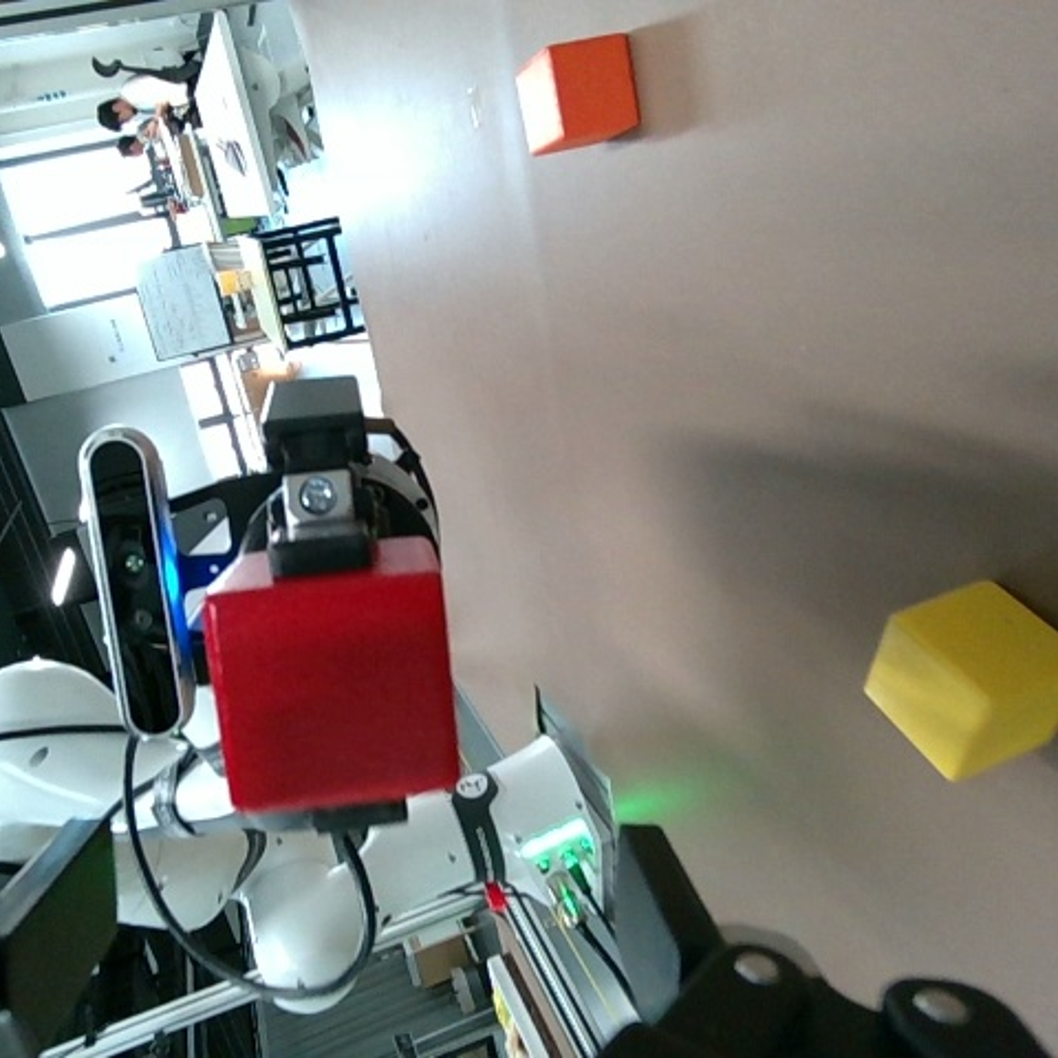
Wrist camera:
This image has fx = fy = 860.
* **gripper opening for the yellow cube:** 7.3 cm
* **depth to the yellow cube:** 30.1 cm
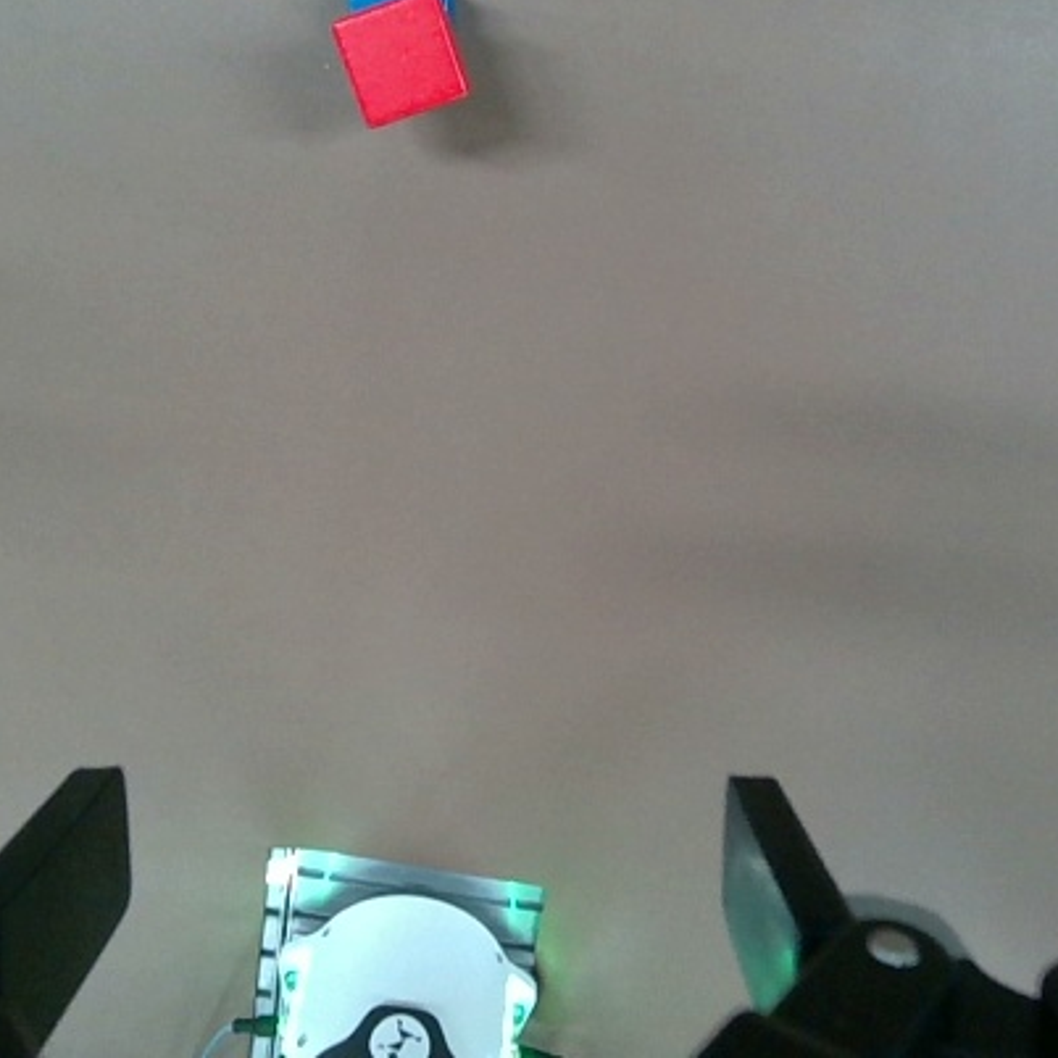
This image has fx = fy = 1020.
* **gripper opening for the red block:** 5.1 cm
* **depth to the red block:** 45.8 cm
